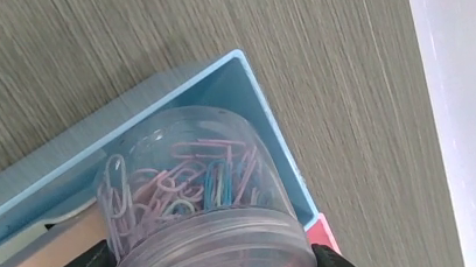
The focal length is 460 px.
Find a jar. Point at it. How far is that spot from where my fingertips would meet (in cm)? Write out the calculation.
Where the fingertips would meet: at (216, 250), depth ~ 14.9 cm
Jar: at (208, 243), depth ~ 11.4 cm
Forward = object depth - fingertip depth = 11.4 - 14.9 = -3.5 cm
Right of the fingertips ~ -0.1 cm
Down from the fingertips ~ -0.6 cm
Distance = sqrt(forward**2 + right**2 + down**2) = sqrt((-3.5)**2 + (-0.1)**2 + (-0.6)**2) = 3.6 cm
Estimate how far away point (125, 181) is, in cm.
13.7
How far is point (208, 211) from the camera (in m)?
0.12
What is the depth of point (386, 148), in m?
0.31
